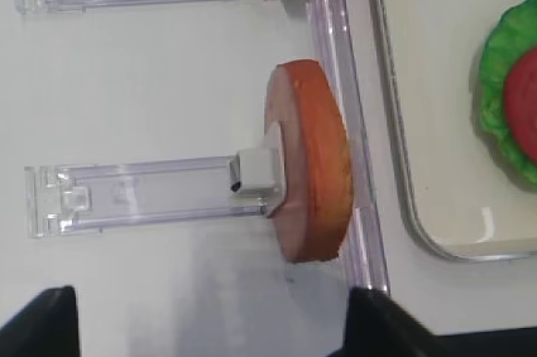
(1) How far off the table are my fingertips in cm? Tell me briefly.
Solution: The tool tip's height over the table is 20.9 cm.
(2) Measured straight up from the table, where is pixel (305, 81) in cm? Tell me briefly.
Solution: Pixel (305, 81) is 9.0 cm above the table.
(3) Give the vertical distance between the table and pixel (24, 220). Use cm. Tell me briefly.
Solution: Pixel (24, 220) is 0.0 cm above the table.
